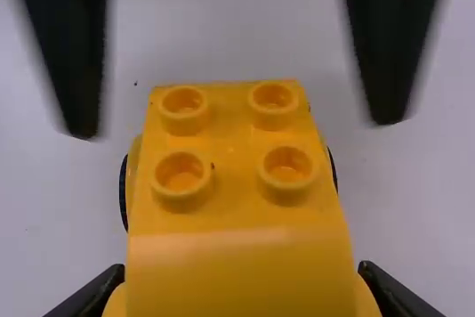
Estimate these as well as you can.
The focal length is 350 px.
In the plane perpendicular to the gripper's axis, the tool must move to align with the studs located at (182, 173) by 1cm left and 4cm up.
